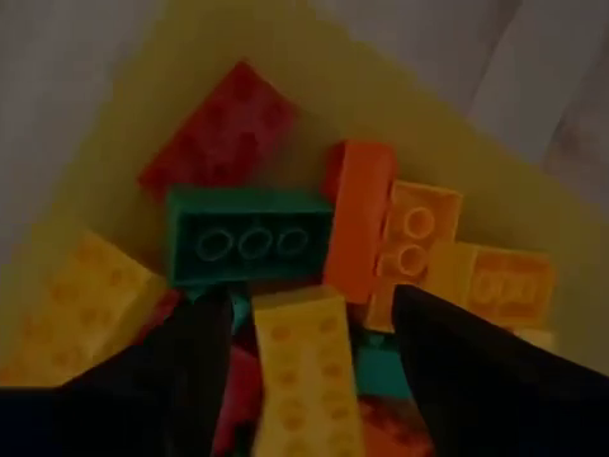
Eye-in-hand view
fingertip distance (the yellow brick @ x=307, y=362):
0.046 meters
